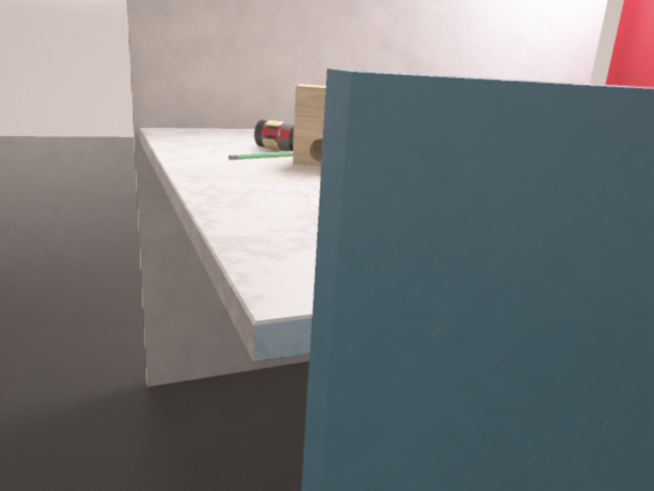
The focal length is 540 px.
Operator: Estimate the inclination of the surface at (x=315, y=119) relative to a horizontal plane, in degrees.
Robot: 90
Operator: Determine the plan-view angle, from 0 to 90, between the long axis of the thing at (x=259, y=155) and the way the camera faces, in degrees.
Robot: 53
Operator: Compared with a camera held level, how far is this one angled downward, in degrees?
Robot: 19
